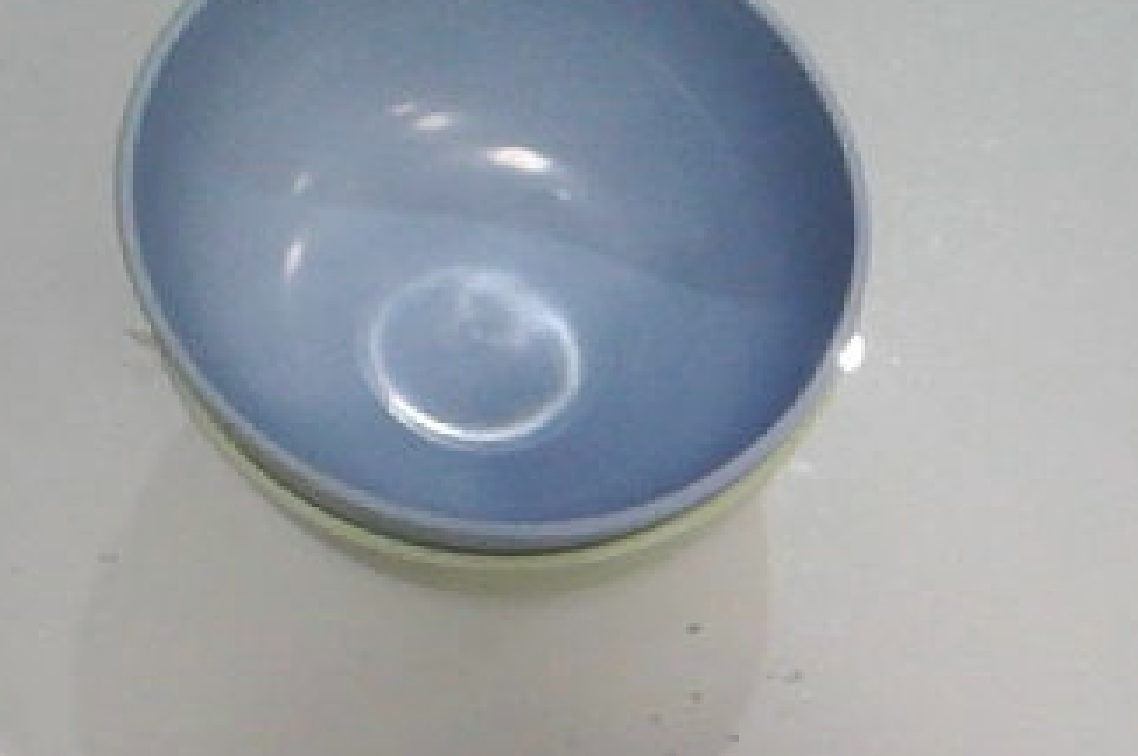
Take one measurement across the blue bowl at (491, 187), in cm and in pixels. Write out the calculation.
True span ~ 13.3 cm
Edge pixels: (120, 222), (863, 222)
Span in the image = 863 - 120 = 743 px
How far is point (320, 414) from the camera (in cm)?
33.9
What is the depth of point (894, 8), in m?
0.423
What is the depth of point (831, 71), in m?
0.416
